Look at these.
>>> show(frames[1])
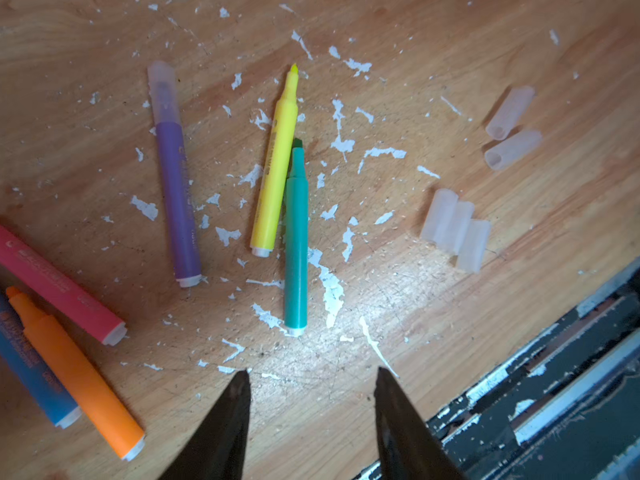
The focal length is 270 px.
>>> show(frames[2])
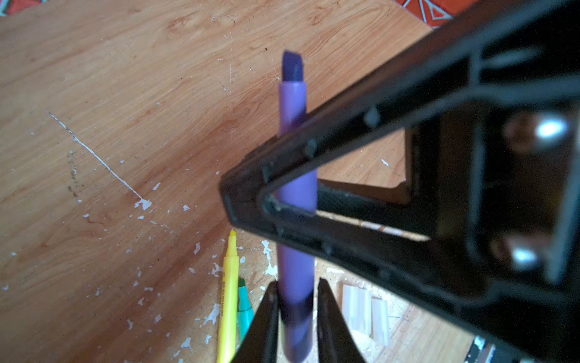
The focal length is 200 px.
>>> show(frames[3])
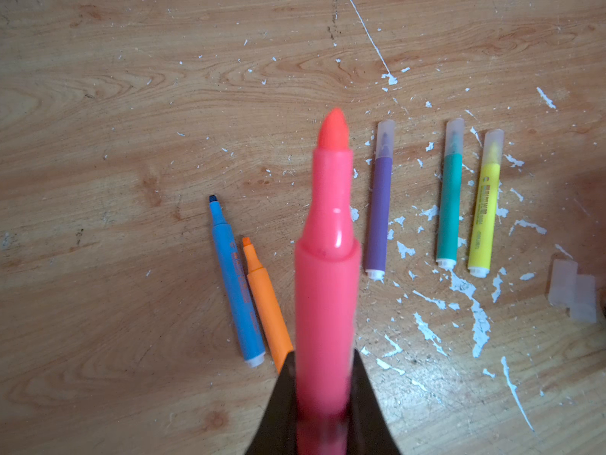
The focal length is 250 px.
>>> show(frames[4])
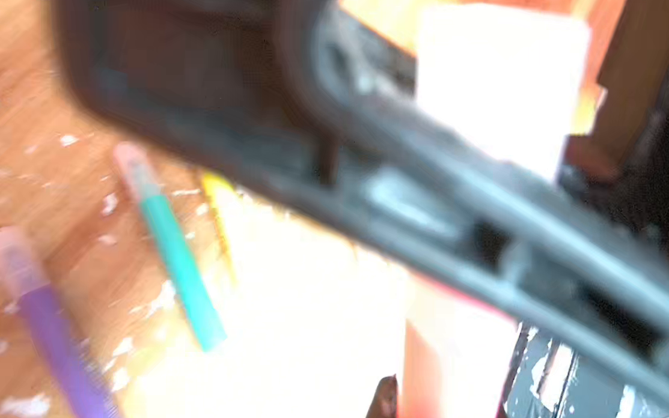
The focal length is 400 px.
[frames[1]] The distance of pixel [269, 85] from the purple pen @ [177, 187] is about 3.6 inches.
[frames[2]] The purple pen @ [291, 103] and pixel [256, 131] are 8.7 inches apart.
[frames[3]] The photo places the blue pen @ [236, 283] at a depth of 7.5 inches.
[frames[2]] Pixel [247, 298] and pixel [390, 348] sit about 5.9 inches from each other.
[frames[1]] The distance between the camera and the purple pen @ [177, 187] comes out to 6.6 inches.
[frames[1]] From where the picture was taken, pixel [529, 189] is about 8.6 inches away.
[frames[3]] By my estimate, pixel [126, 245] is 8.1 inches from the camera.
